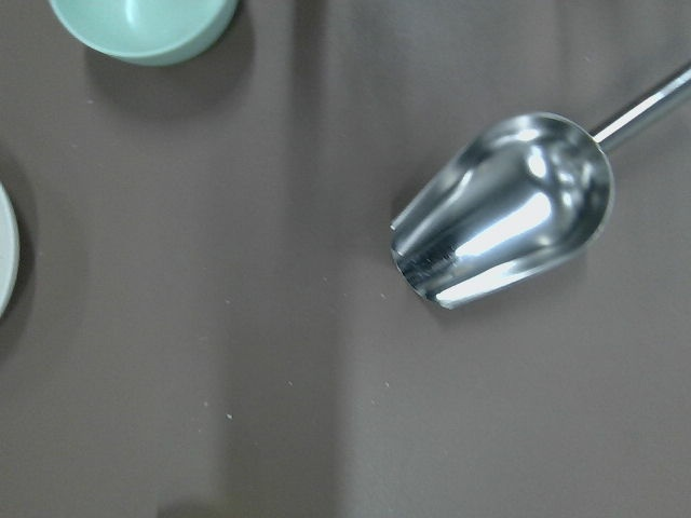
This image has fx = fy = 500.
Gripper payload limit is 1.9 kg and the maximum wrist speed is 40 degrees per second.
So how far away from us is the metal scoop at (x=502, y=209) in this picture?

0.328 m.

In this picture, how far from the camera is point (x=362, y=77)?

0.369 m.

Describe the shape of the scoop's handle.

The handle is a straight, slender rod.

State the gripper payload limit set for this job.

The gripper payload limit is 1.9 kg.

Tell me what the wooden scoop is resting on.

The scoop is shiny metal rather than wooden, and it is resting on a plain grey-brown surface.

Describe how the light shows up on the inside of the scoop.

The light makes bright white reflections on the inside of the scoop.

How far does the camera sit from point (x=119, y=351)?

0.374 m.

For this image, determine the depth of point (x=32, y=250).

0.384 m.

